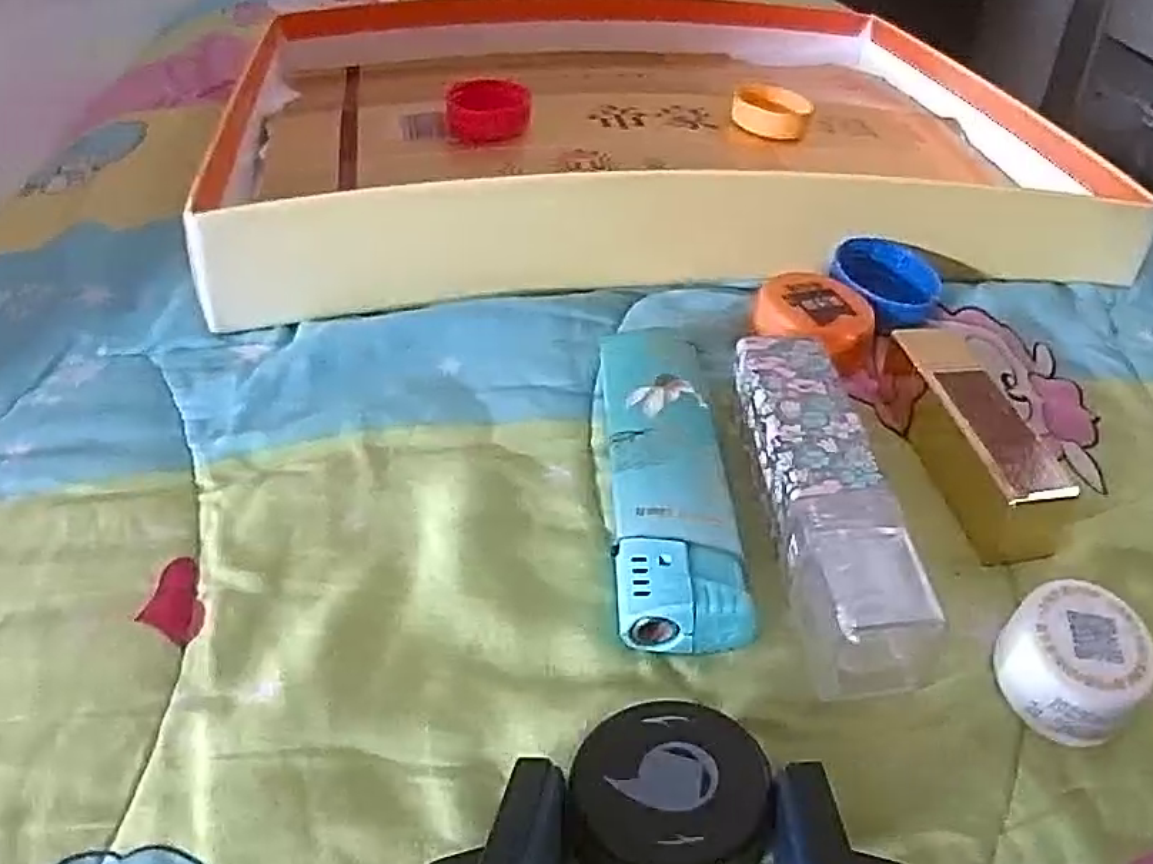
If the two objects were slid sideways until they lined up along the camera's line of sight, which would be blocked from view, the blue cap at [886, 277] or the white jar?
the blue cap
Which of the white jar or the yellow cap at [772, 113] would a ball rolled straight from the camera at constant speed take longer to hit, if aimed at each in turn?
the yellow cap
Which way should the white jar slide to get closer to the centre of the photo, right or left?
left
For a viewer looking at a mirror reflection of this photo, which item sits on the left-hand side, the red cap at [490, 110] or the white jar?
the white jar
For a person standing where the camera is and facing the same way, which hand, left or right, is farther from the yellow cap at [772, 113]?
left
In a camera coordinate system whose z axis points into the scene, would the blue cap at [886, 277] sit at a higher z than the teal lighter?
yes
